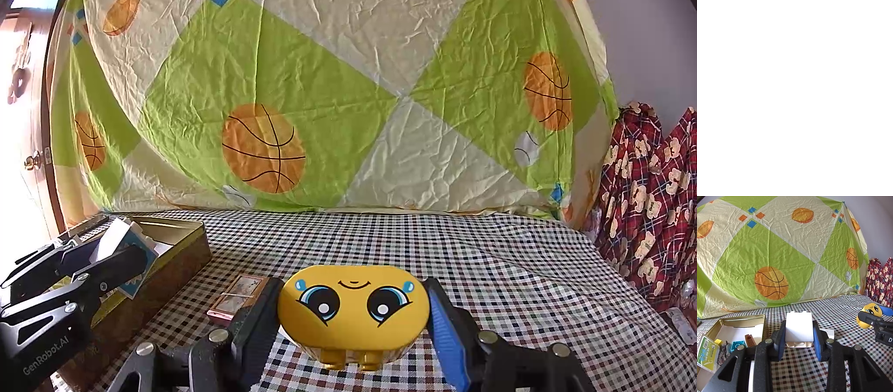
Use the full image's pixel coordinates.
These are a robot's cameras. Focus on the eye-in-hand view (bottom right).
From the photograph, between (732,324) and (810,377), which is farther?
(732,324)

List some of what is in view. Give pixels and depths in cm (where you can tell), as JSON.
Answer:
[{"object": "green-labelled plastic case", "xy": [707, 354]}, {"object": "white block", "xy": [798, 328], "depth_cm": 9.9}, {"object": "blue brick", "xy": [736, 346]}, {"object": "open gold tin", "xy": [742, 319], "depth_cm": 28.5}, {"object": "checked tablecloth", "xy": [801, 371], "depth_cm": 13.8}]

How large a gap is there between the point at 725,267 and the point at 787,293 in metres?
0.327

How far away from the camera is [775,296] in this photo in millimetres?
434

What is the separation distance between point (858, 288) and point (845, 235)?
391mm

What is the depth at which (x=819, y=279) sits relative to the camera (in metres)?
0.487

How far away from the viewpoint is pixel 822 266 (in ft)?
1.559

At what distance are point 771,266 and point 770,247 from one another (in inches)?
3.50

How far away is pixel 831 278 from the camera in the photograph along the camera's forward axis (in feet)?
1.666

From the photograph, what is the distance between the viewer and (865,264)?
62.3 centimetres

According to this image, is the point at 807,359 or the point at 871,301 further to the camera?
the point at 871,301

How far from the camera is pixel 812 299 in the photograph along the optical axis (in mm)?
511

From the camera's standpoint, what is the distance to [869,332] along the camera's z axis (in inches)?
8.31

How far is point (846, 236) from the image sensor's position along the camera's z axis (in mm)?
485

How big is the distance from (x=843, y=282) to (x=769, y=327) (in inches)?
19.90

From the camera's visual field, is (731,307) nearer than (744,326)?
No

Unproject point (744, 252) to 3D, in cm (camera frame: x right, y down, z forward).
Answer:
(-22.4, -18.7, 34.1)

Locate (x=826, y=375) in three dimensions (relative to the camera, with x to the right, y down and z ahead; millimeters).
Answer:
(58, 155, 119)
